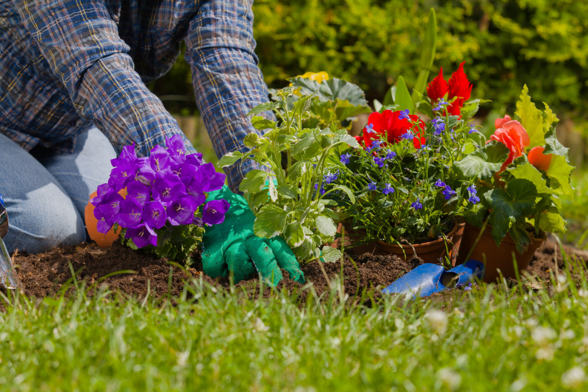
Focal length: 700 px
> I want to know how far the purple campanula plant seen at <160, 199> is from the camera.
approximately 97.1 cm
> Does the potted flower plant seen at <414, 170> have a width larger than 10 cm? True or false?
true
> What's the grasp width for the green gardening glove seen at <244, 245>?
approximately 10.5 cm
> What gripper opening do I need for the terracotta flower pot seen at <495, 252>?
approximately 12.0 cm
> Any idea how wide the purple campanula plant seen at <160, 199> is?
approximately 19.0 cm
> Could a parallel gripper set to 10 cm close around the green foliage plant seen at <295, 177>? True or false?
false
> Which object, the blue garden trowel seen at <435, 279> or the terracotta flower pot seen at <495, 252>, has more distance to the camera?
the terracotta flower pot
